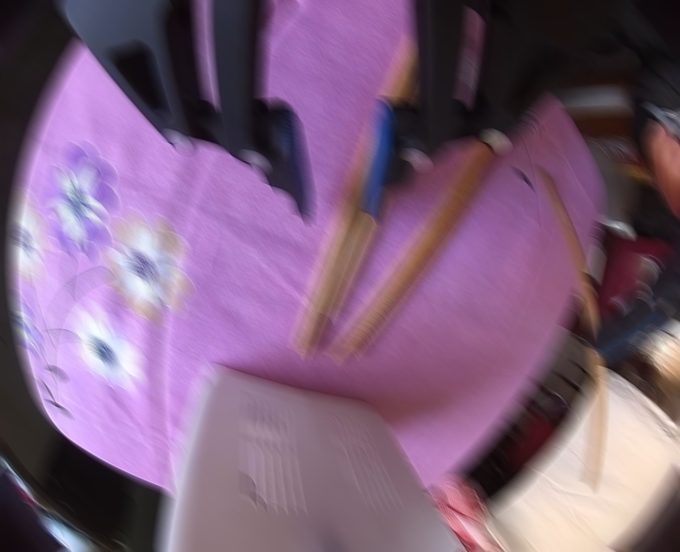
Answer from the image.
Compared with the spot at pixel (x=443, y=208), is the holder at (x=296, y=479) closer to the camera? yes
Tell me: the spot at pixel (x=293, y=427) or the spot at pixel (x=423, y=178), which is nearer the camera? the spot at pixel (x=293, y=427)
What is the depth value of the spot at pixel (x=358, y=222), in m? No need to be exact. 0.15 metres
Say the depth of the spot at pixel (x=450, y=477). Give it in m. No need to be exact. 0.29 metres
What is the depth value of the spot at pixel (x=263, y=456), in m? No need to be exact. 0.10 metres
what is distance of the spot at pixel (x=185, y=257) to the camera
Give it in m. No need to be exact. 0.13 metres
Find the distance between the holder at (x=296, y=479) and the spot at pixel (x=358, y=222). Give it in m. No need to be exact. 0.14 metres
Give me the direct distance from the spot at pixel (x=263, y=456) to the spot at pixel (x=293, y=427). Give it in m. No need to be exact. 0.03 metres
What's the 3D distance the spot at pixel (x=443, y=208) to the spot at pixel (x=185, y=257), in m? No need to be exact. 0.16 metres
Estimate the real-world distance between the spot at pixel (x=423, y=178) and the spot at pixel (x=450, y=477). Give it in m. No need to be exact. 0.43 metres
